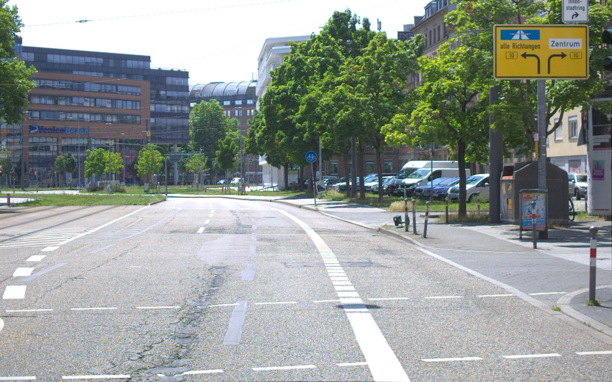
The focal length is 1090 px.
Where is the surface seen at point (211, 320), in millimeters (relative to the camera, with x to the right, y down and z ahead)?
(-987, 1411, 11615)

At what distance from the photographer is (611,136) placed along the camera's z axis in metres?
32.3

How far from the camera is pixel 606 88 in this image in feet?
99.7

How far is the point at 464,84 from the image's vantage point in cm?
3285

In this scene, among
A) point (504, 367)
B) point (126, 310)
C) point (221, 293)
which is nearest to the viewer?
point (504, 367)

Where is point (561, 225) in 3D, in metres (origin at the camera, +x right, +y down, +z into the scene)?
(6.79, 1.02, 28.85)

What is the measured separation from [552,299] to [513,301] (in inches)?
23.2

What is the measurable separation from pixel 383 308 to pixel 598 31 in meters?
14.8

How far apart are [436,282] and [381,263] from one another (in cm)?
371

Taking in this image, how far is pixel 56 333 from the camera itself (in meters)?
10.5

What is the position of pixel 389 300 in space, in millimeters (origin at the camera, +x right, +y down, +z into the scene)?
(1044, 1375, 13314)

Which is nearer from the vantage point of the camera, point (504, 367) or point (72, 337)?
point (504, 367)

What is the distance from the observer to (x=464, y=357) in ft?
30.5

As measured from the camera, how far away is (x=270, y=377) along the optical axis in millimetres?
8393

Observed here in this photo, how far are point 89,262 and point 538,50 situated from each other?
38.6 feet

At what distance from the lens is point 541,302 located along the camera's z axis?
13.2 metres

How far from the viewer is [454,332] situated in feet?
35.2

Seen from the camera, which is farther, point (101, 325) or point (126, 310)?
point (126, 310)

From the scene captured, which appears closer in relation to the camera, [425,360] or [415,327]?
[425,360]

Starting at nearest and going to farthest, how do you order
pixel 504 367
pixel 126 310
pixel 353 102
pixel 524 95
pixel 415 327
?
pixel 504 367 < pixel 415 327 < pixel 126 310 < pixel 524 95 < pixel 353 102

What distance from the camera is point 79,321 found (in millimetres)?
11356

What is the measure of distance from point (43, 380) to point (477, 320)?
5.09 metres

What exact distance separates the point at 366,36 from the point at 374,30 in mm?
1313
